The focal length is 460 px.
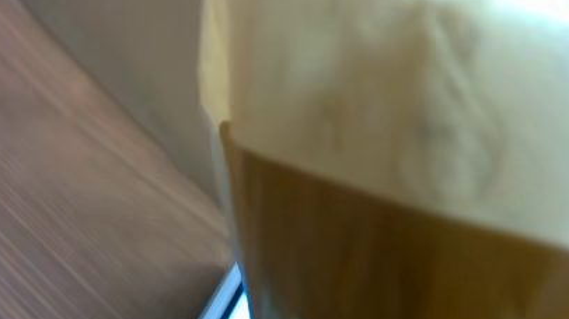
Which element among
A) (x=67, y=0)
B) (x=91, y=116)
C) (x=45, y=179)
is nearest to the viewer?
(x=45, y=179)

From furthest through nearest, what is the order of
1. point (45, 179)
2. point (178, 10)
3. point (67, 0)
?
point (67, 0), point (178, 10), point (45, 179)

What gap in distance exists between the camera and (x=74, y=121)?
37.8 cm

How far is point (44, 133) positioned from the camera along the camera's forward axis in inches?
14.10

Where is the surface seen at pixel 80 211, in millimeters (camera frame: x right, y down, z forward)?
(-138, 36, 332)

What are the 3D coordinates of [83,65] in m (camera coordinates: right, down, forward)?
(-0.173, -0.083, 0.419)

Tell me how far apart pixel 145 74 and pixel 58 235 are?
6.08 inches

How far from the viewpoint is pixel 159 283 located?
0.324 m

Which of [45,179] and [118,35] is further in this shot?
[118,35]

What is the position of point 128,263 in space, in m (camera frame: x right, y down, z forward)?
(-0.104, 0.070, 0.323)

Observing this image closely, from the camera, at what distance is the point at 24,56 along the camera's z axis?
1.297 ft

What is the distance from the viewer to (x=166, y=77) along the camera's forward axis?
393mm

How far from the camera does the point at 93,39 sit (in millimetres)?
421

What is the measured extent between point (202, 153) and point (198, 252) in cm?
8.8

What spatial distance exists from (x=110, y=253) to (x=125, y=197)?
0.048m

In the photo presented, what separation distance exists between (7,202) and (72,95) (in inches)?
4.39

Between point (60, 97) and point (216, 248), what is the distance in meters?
0.174

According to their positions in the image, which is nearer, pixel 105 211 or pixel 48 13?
pixel 105 211

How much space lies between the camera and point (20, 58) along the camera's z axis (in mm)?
393

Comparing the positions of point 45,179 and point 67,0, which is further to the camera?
point 67,0

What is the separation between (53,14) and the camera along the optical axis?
0.430 meters

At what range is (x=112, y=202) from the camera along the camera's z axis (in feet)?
1.140

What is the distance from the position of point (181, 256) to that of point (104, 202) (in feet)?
0.221
